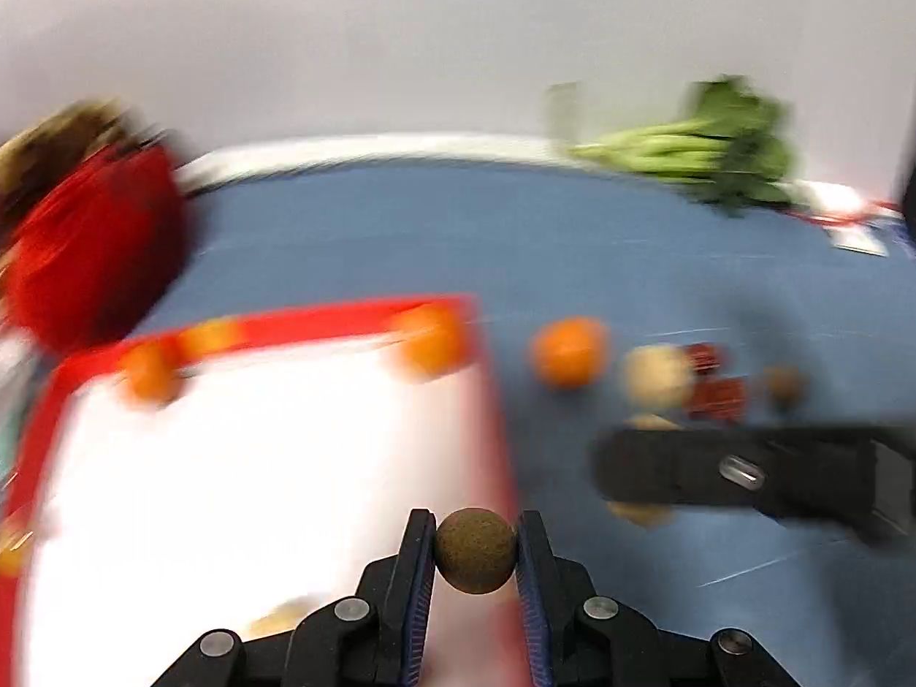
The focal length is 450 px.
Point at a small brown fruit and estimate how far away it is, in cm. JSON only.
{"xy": [473, 539], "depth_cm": 10.9}
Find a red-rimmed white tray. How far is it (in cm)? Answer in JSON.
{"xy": [149, 530], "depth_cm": 16.9}
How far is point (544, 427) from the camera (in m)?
0.209
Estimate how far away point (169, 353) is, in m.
0.202
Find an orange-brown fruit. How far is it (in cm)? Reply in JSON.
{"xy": [570, 351], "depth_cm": 20.3}
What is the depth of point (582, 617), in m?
0.076
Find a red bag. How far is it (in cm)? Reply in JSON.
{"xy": [100, 249], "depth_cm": 19.5}
